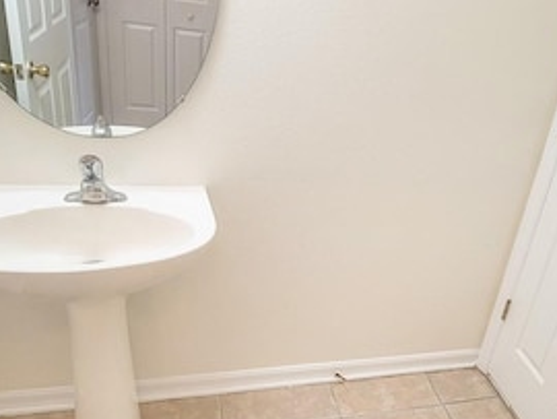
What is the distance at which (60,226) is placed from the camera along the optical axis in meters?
1.45

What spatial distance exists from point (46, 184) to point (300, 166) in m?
0.66

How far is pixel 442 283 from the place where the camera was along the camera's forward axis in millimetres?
1823

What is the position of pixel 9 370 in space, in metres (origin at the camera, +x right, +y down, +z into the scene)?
(-0.78, 0.49, 1.75)

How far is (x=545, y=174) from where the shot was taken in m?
1.57

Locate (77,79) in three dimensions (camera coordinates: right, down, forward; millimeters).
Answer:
(-473, -317, 1440)

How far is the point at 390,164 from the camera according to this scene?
158cm

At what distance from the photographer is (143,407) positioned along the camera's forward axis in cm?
184

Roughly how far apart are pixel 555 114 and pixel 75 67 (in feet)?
4.44

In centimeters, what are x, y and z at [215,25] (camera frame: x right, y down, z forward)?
(-14, -45, 138)

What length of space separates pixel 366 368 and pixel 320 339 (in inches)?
9.2

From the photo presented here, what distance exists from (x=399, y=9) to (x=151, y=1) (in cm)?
62

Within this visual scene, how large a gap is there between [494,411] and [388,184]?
94 centimetres

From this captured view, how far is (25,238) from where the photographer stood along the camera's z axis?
143 cm

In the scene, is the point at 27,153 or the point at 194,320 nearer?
the point at 27,153

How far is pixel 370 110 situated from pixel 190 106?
19.1 inches

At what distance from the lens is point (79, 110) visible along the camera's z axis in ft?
4.77

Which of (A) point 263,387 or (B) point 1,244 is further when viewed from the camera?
(A) point 263,387

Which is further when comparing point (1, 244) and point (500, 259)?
point (500, 259)

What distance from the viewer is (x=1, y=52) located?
54.1 inches

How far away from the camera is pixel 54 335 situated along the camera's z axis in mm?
1709
